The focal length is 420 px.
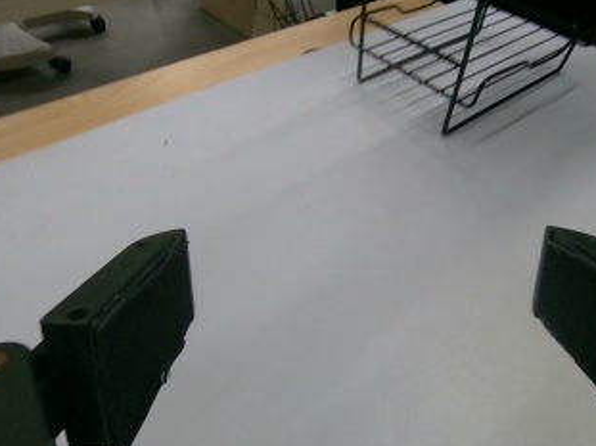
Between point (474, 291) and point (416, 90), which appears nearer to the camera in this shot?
point (474, 291)

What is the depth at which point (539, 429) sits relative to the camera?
19.1 cm

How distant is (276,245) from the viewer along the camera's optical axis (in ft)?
0.875

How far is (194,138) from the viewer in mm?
338

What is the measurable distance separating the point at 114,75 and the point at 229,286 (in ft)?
5.181

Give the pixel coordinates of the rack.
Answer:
(478,52)

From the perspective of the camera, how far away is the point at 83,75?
1.574m

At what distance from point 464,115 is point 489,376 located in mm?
240

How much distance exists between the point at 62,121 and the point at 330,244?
281 mm

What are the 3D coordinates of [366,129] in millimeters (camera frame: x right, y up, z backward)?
(59, 80, -350)

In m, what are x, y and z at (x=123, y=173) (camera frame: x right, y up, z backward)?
(-0.127, 0.037, -0.311)

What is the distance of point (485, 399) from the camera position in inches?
7.93

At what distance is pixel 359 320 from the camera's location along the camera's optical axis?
231mm

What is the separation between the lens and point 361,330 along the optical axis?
22.7 centimetres

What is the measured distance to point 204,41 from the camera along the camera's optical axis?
1.764 meters

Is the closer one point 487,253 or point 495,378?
point 495,378

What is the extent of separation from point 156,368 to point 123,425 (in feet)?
0.038

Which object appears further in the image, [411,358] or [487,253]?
[487,253]
